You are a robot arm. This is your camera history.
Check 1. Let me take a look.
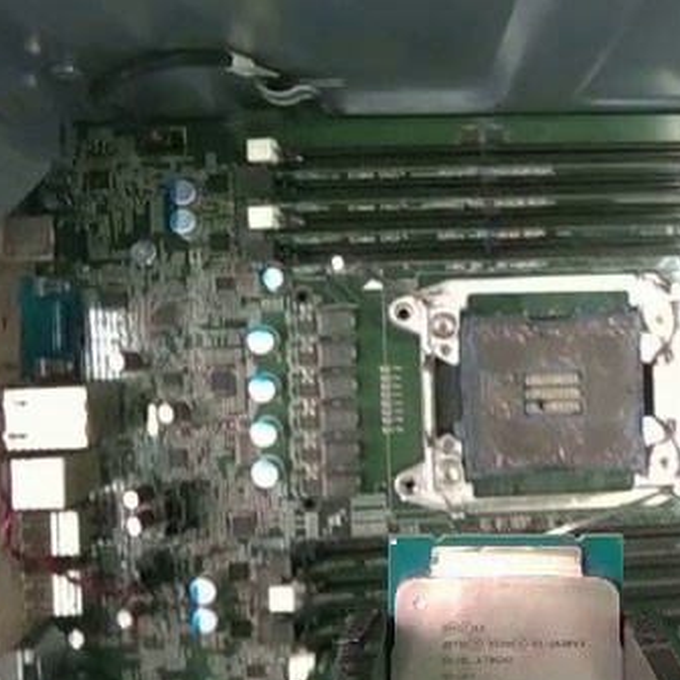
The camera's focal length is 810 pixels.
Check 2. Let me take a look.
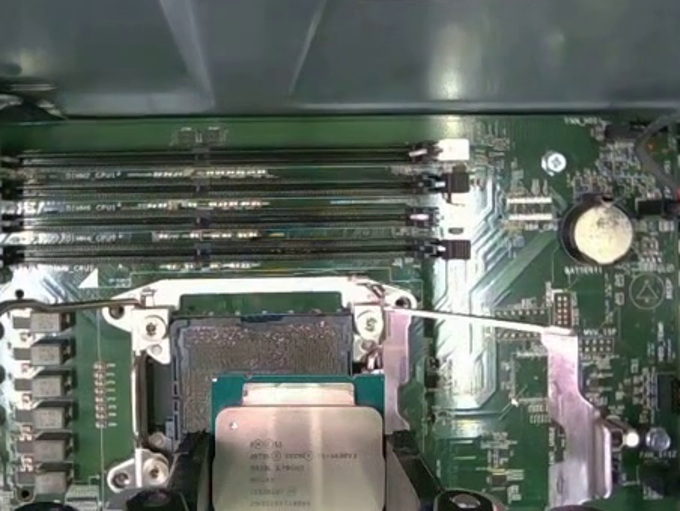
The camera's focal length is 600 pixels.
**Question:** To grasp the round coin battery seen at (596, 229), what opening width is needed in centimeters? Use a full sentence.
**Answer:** The round coin battery seen at (596, 229) has a width of 2.3 centimetres.

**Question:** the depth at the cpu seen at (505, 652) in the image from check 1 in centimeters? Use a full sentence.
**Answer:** Relative to the camera, the cpu seen at (505, 652) in the image from check 1 sits at a depth of 14.9 centimetres.

